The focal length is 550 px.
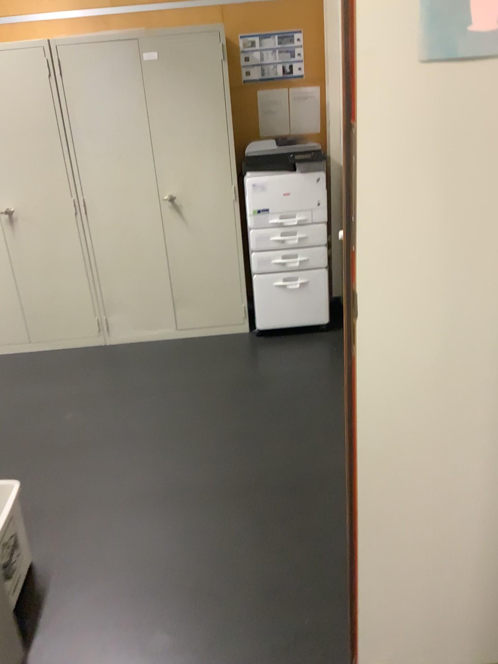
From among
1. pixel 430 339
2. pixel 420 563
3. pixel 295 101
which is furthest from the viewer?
pixel 295 101

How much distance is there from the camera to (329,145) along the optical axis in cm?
376

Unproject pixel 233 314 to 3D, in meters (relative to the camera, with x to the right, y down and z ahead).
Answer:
(-0.10, -0.08, 3.81)

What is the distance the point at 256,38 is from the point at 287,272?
156 centimetres

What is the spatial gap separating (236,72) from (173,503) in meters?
2.85

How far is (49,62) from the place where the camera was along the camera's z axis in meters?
3.20

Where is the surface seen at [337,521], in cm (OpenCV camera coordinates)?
(33, 72, 200)

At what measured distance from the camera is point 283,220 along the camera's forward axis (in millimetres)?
3441

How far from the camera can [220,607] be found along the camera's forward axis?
1683 millimetres

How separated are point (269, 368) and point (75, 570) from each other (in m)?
1.66

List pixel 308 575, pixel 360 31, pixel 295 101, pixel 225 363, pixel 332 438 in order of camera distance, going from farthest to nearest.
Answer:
pixel 295 101, pixel 225 363, pixel 332 438, pixel 308 575, pixel 360 31

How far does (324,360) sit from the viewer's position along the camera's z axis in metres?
3.28

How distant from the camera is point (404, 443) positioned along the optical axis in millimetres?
1184

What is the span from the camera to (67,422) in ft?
9.28

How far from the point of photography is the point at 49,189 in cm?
344

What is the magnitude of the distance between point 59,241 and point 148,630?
8.50 ft

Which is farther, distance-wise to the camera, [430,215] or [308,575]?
[308,575]

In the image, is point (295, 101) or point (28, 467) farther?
point (295, 101)

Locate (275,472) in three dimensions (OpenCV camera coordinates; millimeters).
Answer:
(114, 618, 2301)

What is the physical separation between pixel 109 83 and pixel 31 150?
63cm

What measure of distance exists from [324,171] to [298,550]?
2690mm

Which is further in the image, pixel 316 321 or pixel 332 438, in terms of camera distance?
pixel 316 321

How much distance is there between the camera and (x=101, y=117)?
3.31m
